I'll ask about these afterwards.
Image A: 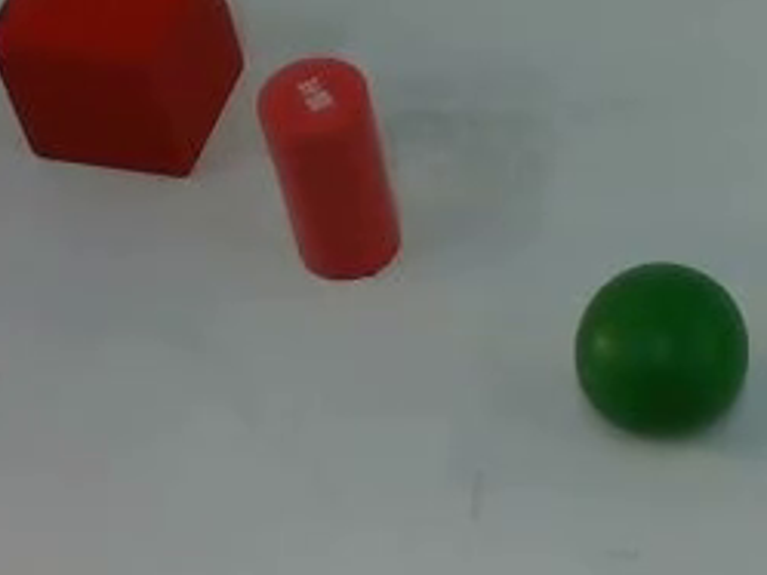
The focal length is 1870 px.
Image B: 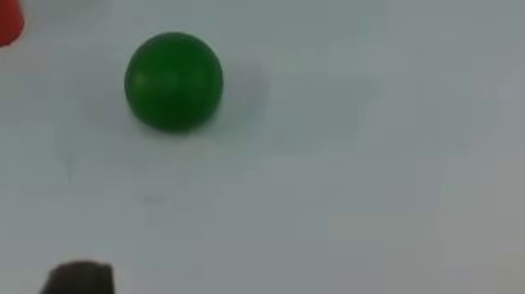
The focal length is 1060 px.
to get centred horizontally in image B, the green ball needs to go right.
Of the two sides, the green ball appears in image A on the right.
